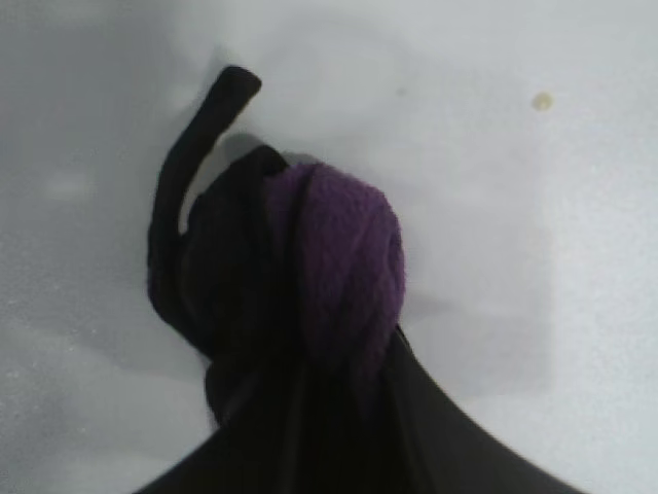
Q: Estimate the camera's range to the spot at pixel (602, 50). Use centimeters. Roughly is fine.
A: approx. 11 centimetres
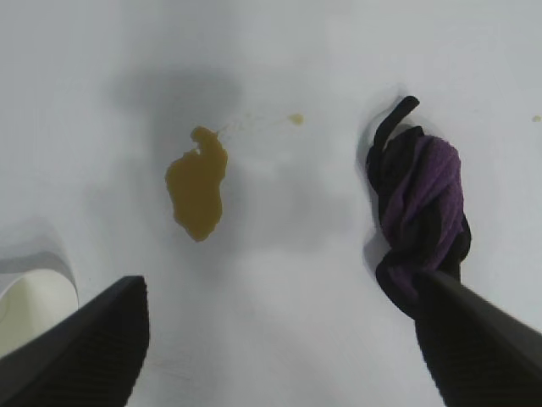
Q: Estimate the camera's range to the spot at pixel (235, 328). Use centimeters. Roughly is fine.
A: approx. 29 centimetres
